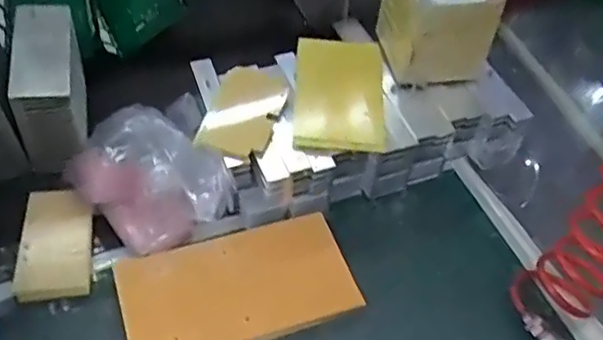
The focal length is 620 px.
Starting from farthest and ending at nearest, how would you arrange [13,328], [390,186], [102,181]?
[390,186]
[102,181]
[13,328]

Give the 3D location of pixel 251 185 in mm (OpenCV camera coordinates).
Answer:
(-54, 16, 666)

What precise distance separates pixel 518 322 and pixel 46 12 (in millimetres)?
629

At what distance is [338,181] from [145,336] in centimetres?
25.6

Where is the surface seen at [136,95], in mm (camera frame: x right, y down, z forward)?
(-233, -106, 877)

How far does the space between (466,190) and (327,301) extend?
24.0cm

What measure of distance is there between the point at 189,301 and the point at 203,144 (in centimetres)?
16.1

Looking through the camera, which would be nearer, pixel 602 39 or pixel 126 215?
pixel 126 215

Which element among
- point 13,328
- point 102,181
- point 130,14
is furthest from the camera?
point 130,14

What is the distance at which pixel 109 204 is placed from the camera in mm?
658

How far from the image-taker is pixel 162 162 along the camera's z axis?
62.2 cm

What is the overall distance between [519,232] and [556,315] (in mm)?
105

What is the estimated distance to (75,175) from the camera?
0.671 metres

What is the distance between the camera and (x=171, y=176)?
0.632m

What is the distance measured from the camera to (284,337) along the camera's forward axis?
0.600m

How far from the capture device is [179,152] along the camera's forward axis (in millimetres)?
628

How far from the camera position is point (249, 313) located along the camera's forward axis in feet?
1.969

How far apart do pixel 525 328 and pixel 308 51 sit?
1.290 ft

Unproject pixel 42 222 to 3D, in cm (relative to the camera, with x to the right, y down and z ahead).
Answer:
(-27.5, 5.6, 65.9)

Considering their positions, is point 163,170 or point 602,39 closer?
point 163,170

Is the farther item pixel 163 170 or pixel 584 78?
pixel 584 78

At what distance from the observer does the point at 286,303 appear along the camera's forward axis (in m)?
0.612

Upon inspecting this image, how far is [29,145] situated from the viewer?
0.677 m
